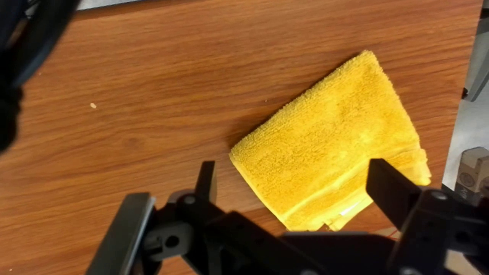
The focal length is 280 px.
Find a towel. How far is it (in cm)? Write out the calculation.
Position in the image: (317, 141)
Edge pixels: (260, 200), (406, 111)
Apparent span = √((406 − 260)² + (200 − 111)²) = 171 px
Real span ≈ 18.8 cm
Distance = focal length × real span / apparent span = 280 × 18.8 / 171 = 30.8 cm
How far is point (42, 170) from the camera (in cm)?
28.9
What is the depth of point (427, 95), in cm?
32.6
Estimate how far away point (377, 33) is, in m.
0.285
